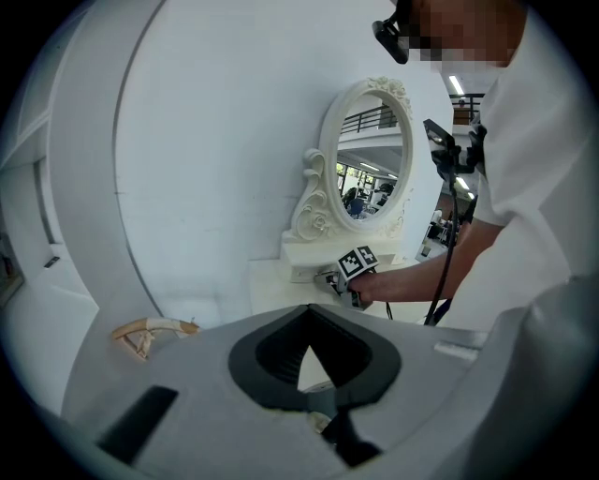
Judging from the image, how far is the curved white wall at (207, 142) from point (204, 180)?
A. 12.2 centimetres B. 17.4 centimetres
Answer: A
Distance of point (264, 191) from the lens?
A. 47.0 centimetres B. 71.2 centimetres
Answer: A
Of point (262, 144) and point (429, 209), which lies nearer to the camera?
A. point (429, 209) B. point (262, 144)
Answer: B
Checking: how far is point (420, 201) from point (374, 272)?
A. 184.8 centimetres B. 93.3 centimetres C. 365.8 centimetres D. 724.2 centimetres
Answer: B
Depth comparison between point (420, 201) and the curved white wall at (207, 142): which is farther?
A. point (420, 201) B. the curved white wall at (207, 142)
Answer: A
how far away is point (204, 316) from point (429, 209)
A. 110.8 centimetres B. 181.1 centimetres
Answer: B
